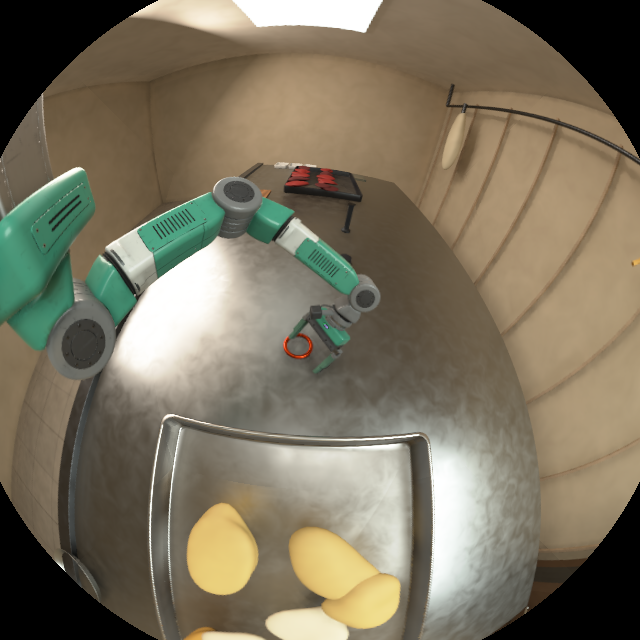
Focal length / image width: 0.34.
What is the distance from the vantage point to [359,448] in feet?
1.506

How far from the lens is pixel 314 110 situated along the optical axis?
2.235m

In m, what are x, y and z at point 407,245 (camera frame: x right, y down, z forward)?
(0.505, -0.430, 1.127)

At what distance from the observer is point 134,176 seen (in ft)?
7.161

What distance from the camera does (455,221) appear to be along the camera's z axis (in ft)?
7.730

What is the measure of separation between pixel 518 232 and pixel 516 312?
2.565 feet

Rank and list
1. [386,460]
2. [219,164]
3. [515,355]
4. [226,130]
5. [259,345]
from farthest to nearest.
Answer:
1. [219,164]
2. [226,130]
3. [515,355]
4. [259,345]
5. [386,460]

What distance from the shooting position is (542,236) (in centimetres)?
104.7

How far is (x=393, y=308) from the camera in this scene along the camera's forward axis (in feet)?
2.569

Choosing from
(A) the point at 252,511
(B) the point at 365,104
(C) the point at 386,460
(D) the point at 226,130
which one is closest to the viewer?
(A) the point at 252,511

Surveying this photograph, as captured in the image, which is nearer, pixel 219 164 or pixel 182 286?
pixel 182 286

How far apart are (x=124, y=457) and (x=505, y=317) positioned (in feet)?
8.771

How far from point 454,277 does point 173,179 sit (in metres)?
4.827

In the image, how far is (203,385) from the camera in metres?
0.509

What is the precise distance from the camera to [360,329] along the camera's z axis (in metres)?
0.700

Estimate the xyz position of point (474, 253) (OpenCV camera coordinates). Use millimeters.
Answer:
(1841, -792, 2034)

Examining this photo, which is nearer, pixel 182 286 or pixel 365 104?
pixel 182 286

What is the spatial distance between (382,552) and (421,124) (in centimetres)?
450.7

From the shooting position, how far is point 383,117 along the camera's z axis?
225.2 cm

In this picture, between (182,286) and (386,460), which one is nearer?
(386,460)

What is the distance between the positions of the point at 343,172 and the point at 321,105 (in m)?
1.758

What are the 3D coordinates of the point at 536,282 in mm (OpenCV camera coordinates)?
(1873, -324, 1177)

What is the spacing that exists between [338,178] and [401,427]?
86.06 inches
